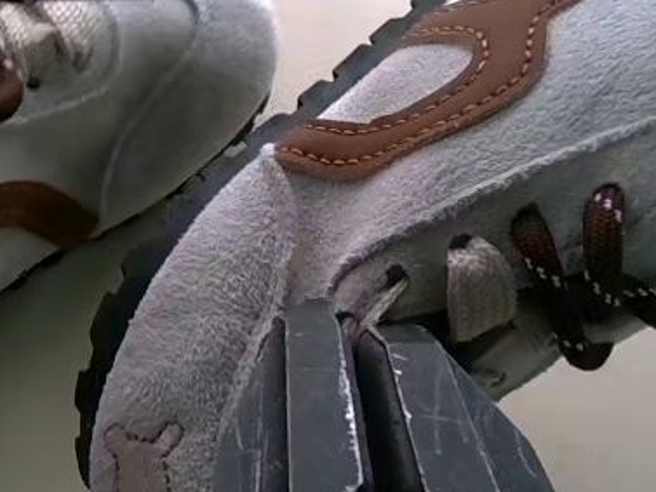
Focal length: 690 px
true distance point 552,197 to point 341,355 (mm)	39
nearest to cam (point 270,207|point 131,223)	point 270,207
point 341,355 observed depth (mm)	88
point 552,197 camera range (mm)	101
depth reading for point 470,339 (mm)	103
